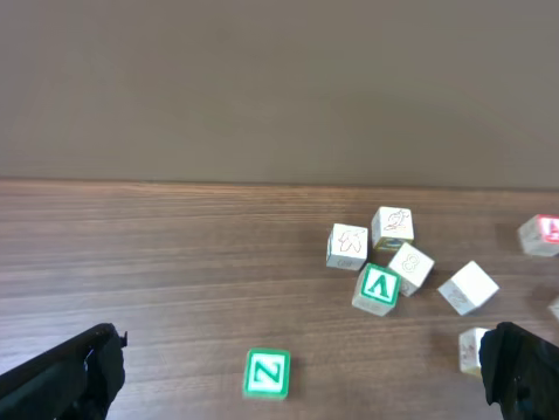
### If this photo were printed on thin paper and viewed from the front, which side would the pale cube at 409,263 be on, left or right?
right

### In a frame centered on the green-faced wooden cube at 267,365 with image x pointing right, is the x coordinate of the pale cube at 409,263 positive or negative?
positive

